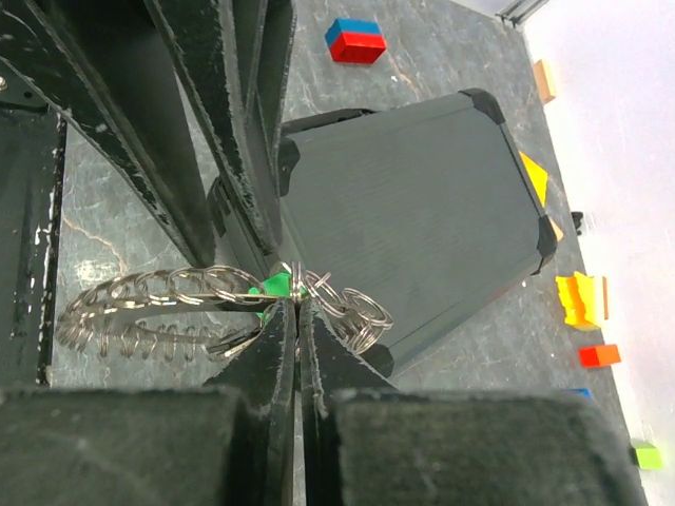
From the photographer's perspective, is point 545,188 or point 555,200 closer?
point 545,188

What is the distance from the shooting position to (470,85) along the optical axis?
701 millimetres

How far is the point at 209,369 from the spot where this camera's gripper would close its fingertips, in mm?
261

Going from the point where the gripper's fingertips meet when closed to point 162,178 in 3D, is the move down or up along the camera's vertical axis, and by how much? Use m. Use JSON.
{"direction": "up", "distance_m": 0.037}

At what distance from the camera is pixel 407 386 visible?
480mm

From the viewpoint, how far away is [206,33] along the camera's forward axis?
9.1cm

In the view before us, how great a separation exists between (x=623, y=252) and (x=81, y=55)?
771 mm

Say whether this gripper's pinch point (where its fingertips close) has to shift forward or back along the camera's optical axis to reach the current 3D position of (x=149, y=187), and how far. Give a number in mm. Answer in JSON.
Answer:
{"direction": "back", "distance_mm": 35}

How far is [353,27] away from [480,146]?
0.218 meters

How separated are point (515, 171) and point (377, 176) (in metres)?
0.194

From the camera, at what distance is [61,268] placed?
13.41 inches

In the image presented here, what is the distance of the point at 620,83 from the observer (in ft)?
2.359

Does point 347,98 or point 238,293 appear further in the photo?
point 347,98

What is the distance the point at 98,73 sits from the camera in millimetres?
96

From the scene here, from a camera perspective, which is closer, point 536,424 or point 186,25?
point 536,424

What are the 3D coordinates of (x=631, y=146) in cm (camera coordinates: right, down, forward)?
(43.2, -15.8, 70.2)

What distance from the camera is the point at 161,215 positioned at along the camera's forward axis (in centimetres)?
12.0

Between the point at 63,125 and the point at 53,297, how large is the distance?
14.9 cm

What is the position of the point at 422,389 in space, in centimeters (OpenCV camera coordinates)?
(8.9, 14.5, 48.9)

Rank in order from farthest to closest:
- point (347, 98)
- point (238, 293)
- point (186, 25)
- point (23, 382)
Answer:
point (347, 98), point (23, 382), point (238, 293), point (186, 25)

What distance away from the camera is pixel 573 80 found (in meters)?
0.783

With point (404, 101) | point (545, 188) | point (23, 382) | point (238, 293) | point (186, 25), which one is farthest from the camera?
point (545, 188)

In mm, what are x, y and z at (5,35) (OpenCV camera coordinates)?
(-67, -44, 87)

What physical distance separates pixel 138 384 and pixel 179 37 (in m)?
0.321

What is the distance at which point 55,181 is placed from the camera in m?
0.356

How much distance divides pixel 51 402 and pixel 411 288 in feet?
1.201

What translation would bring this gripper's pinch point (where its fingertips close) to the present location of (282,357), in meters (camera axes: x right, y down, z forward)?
(0.001, 0.004, -0.056)
